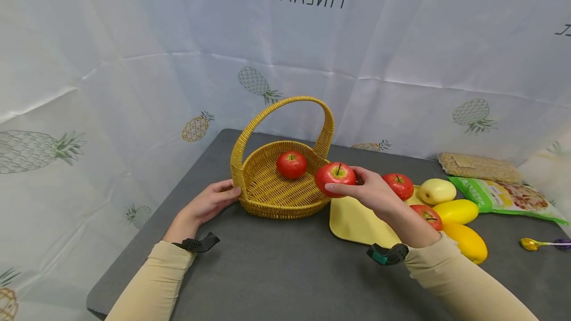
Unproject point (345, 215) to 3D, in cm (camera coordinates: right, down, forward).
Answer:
(14.7, 15.3, 51.0)

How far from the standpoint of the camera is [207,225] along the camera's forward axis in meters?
0.47

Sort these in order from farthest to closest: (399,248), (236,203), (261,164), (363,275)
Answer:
(261,164), (236,203), (363,275), (399,248)

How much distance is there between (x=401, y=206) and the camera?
0.34m

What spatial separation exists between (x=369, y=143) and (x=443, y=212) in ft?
1.00

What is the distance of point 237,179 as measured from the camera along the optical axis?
0.40 meters

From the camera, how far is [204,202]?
0.41 metres

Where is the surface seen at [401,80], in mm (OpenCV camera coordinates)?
(294, -226, 520)

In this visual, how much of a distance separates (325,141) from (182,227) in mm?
381

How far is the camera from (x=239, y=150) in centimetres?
35.4

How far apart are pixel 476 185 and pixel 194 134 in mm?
893

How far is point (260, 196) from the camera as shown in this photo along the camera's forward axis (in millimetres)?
539

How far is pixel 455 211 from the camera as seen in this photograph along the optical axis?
48.1 cm

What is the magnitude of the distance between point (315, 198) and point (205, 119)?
0.49 metres

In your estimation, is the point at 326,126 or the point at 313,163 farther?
the point at 313,163

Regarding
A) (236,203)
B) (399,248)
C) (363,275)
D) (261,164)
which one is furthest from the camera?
(261,164)

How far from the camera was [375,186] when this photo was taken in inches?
14.36

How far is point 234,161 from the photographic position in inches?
14.52

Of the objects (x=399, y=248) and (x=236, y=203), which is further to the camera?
(x=236, y=203)

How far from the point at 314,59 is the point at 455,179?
572 mm

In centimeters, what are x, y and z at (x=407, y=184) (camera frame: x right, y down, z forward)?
(30.7, 6.8, 51.8)

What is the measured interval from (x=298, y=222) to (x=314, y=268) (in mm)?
113

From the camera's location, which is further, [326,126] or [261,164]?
[261,164]
